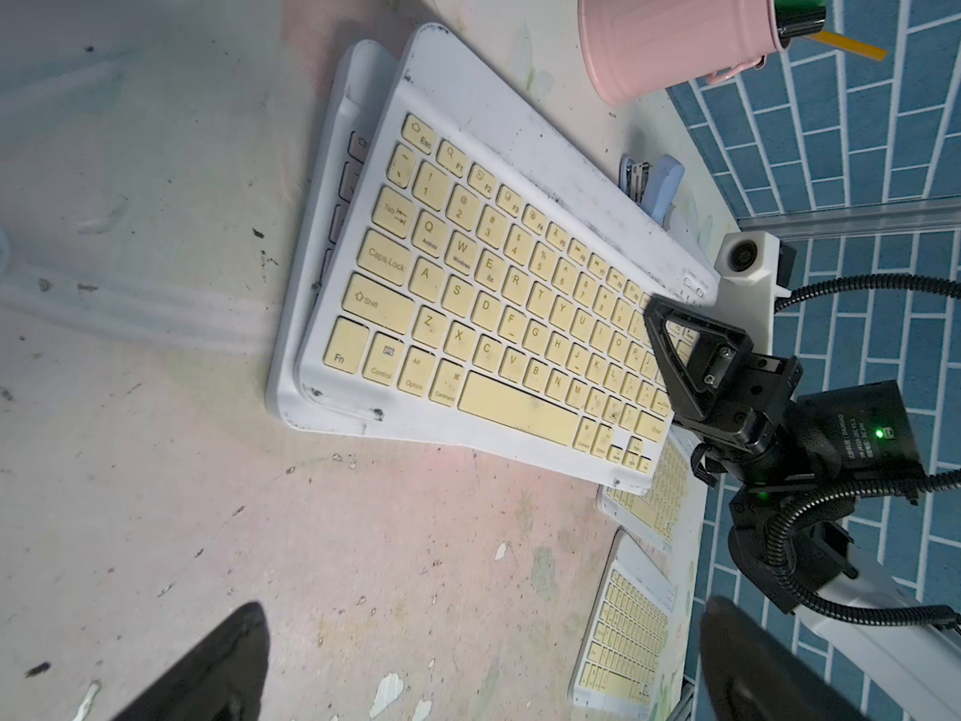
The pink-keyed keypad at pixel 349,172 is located 15.4 centimeters from the end effector's fingertips.
